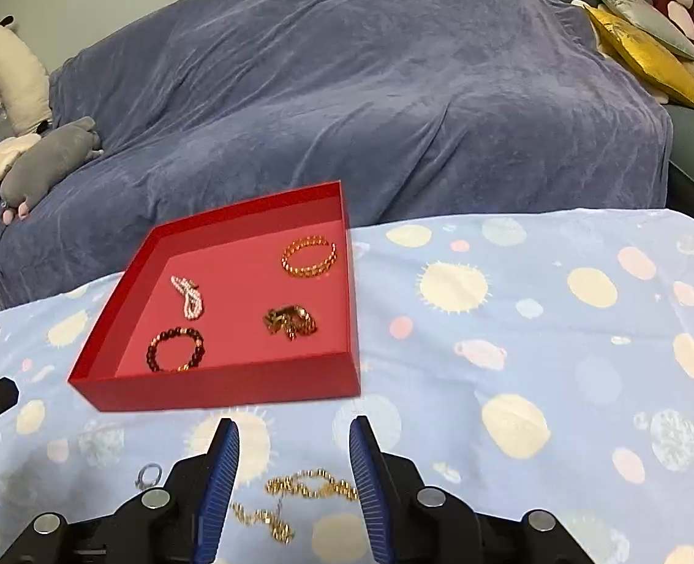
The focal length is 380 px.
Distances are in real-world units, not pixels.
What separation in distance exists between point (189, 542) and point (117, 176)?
40.86 inches

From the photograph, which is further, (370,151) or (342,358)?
(370,151)

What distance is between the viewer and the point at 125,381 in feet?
0.783

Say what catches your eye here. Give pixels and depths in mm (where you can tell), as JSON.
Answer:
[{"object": "red tray", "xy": [231, 387], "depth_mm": 243}, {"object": "gold watch", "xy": [290, 321], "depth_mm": 311}, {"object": "dark bead bracelet", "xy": [174, 349]}, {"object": "gold bangle", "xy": [308, 257]}, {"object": "silver ring", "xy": [149, 474]}, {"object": "gold chain", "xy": [279, 487]}]

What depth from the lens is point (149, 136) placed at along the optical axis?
106.7cm

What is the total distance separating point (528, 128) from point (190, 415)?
846mm

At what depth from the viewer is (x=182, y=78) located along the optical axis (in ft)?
3.398

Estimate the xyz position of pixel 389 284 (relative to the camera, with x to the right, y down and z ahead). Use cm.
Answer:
(3.8, 0.2, 33.9)

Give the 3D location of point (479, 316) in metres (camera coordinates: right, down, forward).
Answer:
(0.108, 0.026, 0.294)

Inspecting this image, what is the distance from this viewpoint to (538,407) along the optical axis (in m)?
0.221

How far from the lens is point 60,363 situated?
1.084ft

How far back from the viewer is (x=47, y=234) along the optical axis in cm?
83.5

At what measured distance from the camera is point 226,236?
17.30 inches

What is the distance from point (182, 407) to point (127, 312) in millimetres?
150

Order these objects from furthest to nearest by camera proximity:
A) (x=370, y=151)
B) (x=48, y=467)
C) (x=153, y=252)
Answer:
(x=370, y=151)
(x=153, y=252)
(x=48, y=467)

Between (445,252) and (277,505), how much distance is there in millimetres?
274

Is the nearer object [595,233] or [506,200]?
[595,233]

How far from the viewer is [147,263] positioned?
1.311 feet
